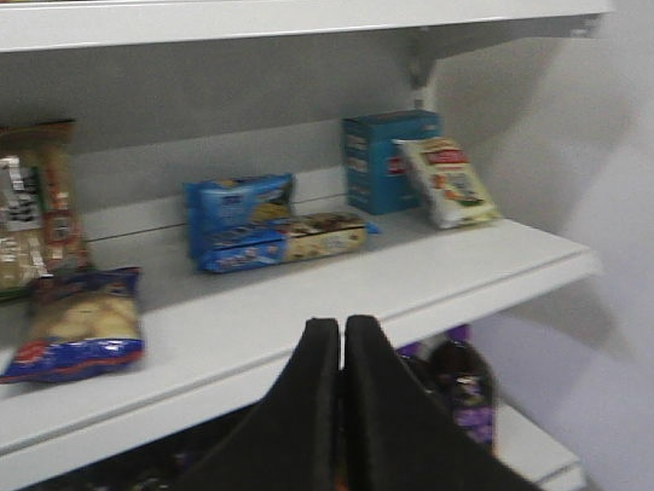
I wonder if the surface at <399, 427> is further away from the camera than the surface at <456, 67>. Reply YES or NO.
NO

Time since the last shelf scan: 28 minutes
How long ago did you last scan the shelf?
28 minutes ago

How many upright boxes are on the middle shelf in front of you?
There is one upright box on the middle shelf.

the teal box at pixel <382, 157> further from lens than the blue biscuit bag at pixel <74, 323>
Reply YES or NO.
YES

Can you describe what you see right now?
I see a shelving unit with packaged snacks and a box on its middle shelf, some dark bottles on the shelf below, and my dark gripper at the bottom of the view.

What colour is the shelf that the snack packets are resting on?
White

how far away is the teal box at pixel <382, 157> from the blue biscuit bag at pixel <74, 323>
0.516 meters

